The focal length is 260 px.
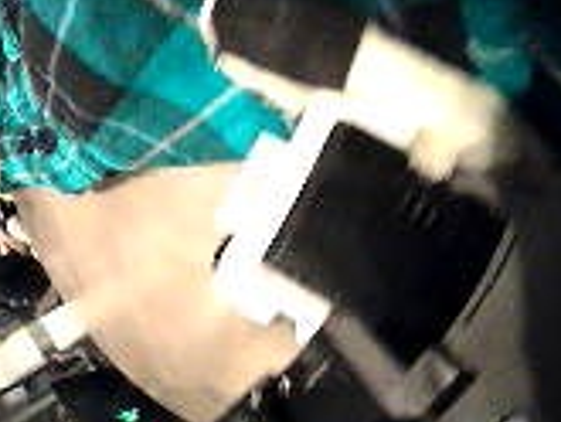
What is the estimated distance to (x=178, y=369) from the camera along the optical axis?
8.66 inches

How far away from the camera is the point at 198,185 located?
11.8 centimetres

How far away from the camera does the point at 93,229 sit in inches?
7.58

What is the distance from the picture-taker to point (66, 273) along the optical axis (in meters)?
0.306

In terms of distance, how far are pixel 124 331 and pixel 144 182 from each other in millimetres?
231

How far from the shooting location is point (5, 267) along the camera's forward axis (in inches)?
35.65

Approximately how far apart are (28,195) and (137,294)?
1.015 feet

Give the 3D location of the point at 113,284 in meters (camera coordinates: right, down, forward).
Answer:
(-0.158, 0.079, 0.215)

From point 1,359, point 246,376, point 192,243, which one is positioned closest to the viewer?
point 192,243

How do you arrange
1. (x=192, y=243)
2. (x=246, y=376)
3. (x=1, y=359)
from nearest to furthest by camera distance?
(x=192, y=243) → (x=246, y=376) → (x=1, y=359)

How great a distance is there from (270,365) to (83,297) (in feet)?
1.048

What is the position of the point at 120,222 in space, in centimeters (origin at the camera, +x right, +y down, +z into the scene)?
(-11.5, 1.2, 16.4)

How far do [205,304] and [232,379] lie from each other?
76mm

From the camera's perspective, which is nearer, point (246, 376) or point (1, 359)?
point (246, 376)

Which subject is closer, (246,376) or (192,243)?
(192,243)

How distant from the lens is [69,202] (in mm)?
200

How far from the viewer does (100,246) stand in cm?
19.9

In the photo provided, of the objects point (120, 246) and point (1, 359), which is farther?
point (1, 359)

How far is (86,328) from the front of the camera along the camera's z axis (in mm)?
373

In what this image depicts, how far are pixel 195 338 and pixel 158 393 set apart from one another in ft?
0.746

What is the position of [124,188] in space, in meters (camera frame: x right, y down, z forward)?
(-0.101, -0.012, 0.146)

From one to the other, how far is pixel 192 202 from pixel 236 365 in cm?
12.3

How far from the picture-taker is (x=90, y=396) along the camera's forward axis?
1.353ft
